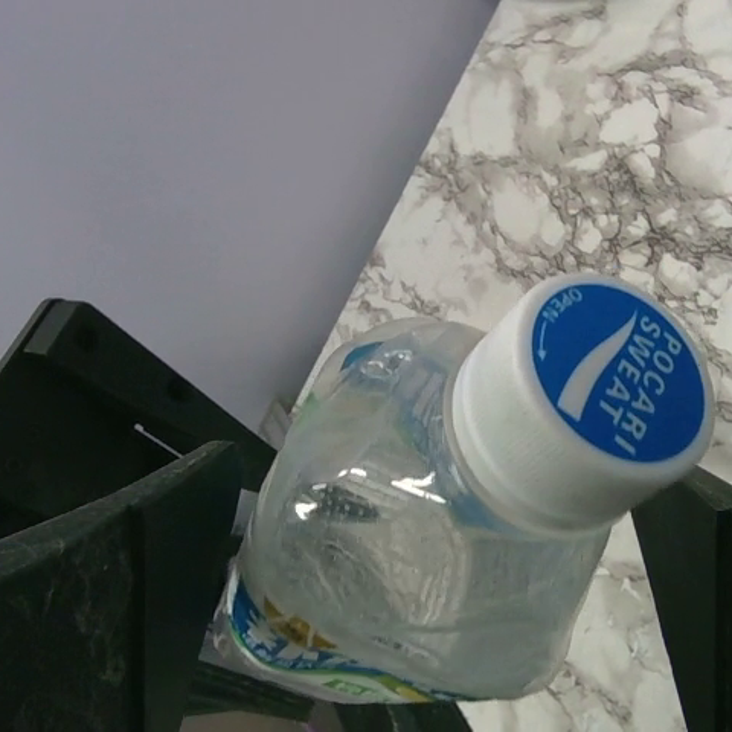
1. If a tracker's offset is estimated x minus true x (rightward positive), and it put the estimate on the blue-topped white cap seen at (581, 410) when the truth was the bottle seen at (366, 601), is the offset positive or negative?
(A) positive (B) negative
A
2. For the blue-topped white cap seen at (581, 410) to have a smaller x coordinate than the bottle seen at (366, 601), which way must the x-axis increase across the image: left or right?
(A) left (B) right
A
